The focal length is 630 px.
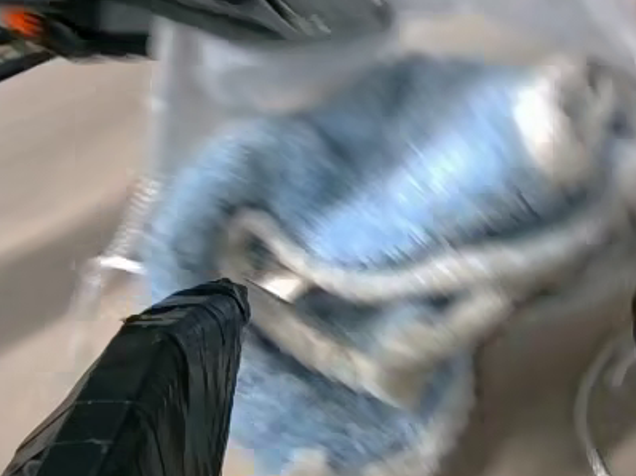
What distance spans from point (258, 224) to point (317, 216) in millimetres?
12

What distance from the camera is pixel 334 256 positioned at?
0.400ft

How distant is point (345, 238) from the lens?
12.2cm

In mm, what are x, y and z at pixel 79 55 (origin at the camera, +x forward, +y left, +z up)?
(151, 55, 42)

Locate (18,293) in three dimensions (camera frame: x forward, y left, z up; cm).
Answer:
(28.3, 12.8, -2.4)

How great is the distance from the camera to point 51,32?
5.72 inches

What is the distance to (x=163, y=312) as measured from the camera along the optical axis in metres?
0.088

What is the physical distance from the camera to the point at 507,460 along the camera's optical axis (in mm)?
141

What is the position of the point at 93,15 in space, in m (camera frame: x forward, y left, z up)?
(0.141, 0.048, 0.048)

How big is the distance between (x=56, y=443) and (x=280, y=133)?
84mm

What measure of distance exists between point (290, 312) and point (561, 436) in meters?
0.070

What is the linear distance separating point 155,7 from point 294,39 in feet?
0.097

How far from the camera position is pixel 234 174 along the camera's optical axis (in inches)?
5.10

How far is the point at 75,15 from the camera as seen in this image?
14.1 cm

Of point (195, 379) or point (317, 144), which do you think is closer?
point (195, 379)

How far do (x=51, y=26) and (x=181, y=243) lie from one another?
59mm

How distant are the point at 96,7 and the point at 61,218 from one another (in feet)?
0.684

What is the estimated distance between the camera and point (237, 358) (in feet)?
0.324

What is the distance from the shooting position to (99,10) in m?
0.140

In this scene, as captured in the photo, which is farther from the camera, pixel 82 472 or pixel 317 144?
pixel 317 144

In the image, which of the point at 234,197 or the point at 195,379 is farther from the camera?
the point at 234,197
